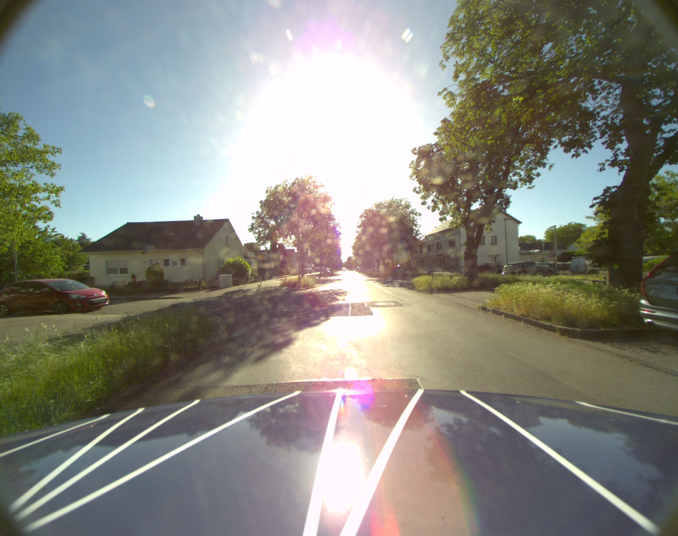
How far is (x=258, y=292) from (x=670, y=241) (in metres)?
51.1

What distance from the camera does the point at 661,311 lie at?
151 inches

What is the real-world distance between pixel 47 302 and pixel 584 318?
18169mm

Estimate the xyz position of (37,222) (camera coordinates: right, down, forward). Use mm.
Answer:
(-14512, -2329, 11409)

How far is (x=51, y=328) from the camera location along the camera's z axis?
7541 mm

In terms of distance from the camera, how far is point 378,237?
39.6 metres

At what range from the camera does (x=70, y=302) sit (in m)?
10.0

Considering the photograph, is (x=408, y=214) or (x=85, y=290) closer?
(x=85, y=290)

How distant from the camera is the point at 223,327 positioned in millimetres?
7285

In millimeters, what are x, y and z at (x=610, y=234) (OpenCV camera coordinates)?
(7089, -941, 6244)

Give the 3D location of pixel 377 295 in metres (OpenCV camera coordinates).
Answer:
(2.03, 1.36, 13.18)

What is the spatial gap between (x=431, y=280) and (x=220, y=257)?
20.4 m

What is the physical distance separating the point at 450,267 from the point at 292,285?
30.3 m

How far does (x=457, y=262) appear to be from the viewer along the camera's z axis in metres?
38.7

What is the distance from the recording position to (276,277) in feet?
111

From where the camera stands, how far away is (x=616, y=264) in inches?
244

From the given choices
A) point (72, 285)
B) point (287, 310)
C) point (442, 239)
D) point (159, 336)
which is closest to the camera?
point (159, 336)

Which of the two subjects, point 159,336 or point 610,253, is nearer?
point 159,336

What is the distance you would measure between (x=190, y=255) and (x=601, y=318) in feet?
83.7

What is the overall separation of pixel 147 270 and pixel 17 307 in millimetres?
8429

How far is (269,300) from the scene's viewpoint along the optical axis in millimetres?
12776

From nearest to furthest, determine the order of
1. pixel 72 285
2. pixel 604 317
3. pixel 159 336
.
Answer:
1. pixel 159 336
2. pixel 604 317
3. pixel 72 285

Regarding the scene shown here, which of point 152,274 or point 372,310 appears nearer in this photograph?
point 372,310
